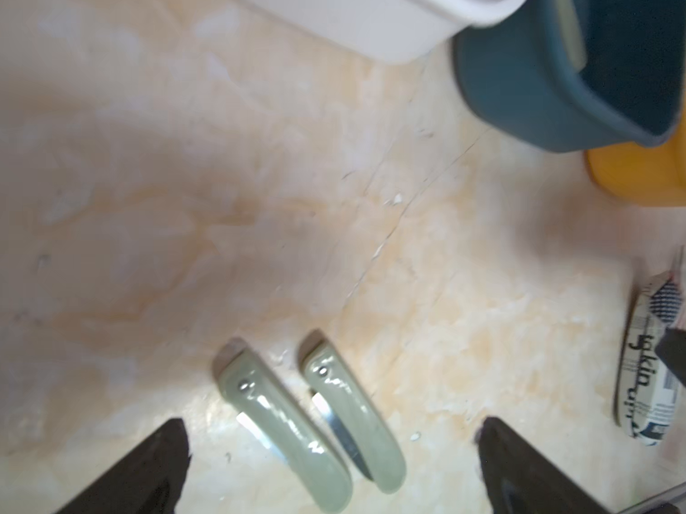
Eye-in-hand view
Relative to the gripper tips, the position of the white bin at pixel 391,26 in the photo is higher.
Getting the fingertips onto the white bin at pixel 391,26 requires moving 1.0 in to the right, 4.5 in up and 4.0 in forward.
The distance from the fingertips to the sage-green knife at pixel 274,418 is 2.4 in.
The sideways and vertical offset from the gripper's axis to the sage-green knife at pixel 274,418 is 1.1 in to the left and 1.6 in down.
